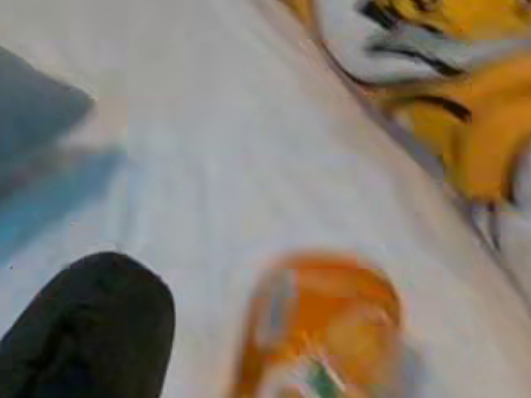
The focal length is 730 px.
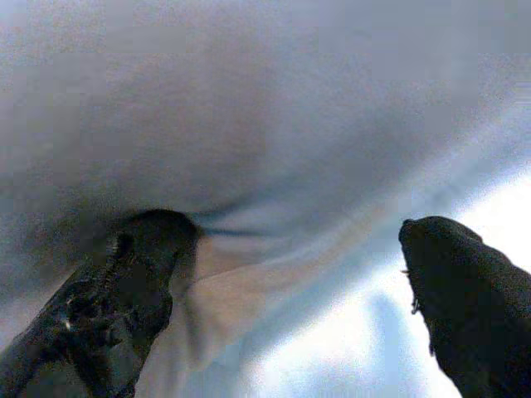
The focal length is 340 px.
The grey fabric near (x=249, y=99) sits 7 cm from the camera.
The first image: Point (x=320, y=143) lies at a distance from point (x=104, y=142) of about 12 cm.
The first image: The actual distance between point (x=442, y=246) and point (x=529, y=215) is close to 5 cm.
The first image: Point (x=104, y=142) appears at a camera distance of 42 cm.
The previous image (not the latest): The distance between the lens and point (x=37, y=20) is 55 cm.
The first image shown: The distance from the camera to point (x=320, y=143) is 40 cm.
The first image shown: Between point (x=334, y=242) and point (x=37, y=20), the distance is 32 cm.
